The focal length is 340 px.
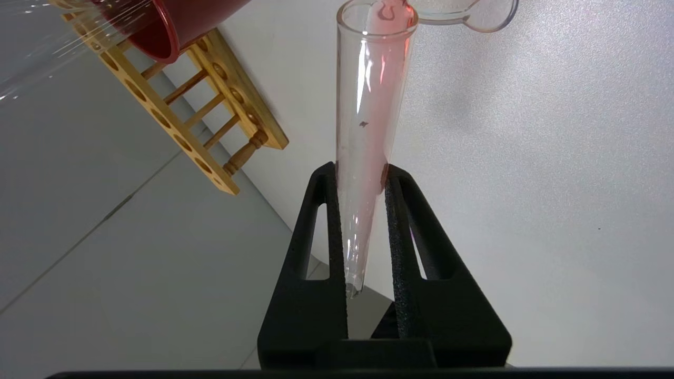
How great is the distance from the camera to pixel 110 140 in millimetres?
456

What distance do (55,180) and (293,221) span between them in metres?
0.36

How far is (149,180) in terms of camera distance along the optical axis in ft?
1.66

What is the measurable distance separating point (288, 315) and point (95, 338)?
581mm

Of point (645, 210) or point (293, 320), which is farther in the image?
point (645, 210)

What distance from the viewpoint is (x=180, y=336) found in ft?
1.94

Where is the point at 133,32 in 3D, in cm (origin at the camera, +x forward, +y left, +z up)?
(18.8, 11.2, 8.6)

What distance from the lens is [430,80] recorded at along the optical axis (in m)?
0.20

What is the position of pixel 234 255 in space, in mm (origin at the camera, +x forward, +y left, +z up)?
(639, 186, -129)

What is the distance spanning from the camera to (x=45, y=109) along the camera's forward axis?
400 millimetres

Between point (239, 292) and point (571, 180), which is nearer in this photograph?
point (571, 180)

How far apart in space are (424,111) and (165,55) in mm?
155

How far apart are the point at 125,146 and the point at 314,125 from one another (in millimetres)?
310

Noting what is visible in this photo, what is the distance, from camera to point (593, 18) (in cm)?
12.7

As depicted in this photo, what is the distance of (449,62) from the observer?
0.592 ft

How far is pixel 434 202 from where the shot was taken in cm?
29.2

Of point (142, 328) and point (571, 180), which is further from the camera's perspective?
point (142, 328)
